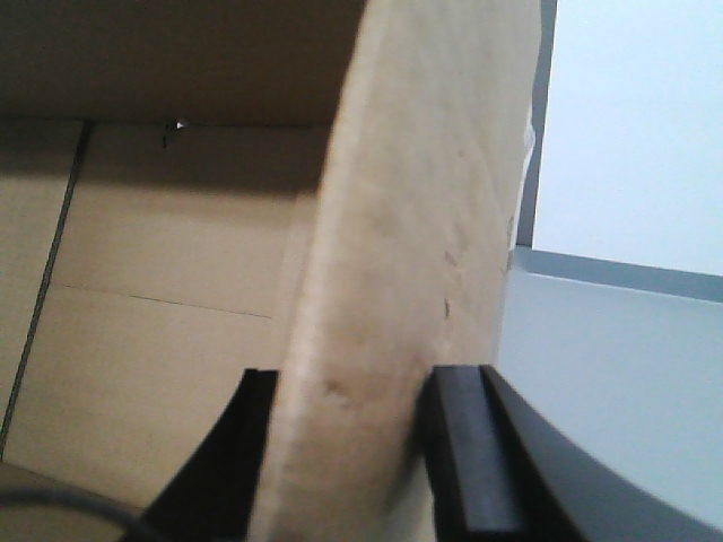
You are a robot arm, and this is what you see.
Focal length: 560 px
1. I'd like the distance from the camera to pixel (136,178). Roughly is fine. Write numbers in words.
forty-two centimetres
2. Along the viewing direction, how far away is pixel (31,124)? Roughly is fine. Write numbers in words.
forty-six centimetres
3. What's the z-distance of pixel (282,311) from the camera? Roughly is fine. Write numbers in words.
thirty-six centimetres
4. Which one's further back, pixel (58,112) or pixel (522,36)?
pixel (58,112)
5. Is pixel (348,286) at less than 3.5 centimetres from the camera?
no
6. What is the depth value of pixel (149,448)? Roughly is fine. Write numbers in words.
thirty-seven centimetres
